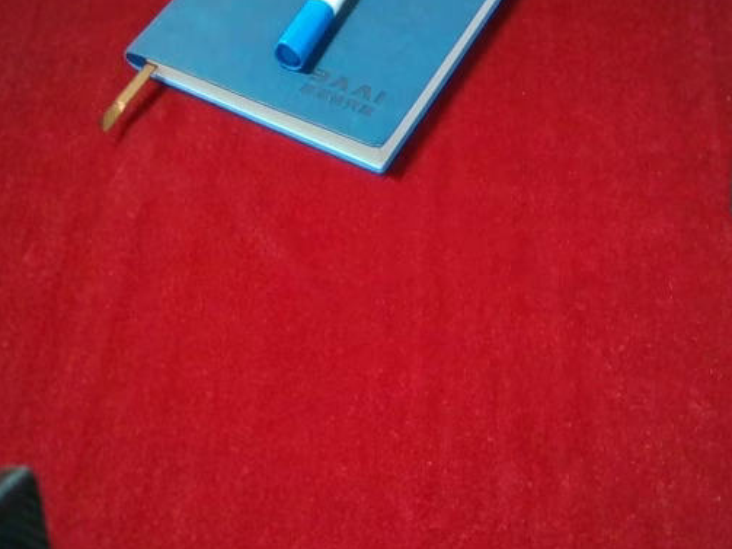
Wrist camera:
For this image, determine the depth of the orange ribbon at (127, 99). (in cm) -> 47.5 cm.
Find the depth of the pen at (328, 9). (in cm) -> 46.9 cm.
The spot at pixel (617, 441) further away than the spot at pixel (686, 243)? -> No.
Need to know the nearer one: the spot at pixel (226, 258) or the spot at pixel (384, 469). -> The spot at pixel (384, 469).
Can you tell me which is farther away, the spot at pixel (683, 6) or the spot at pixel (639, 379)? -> The spot at pixel (683, 6).
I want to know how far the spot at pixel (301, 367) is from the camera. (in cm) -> 39.9 cm.
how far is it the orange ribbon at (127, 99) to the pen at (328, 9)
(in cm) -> 11.7 cm.
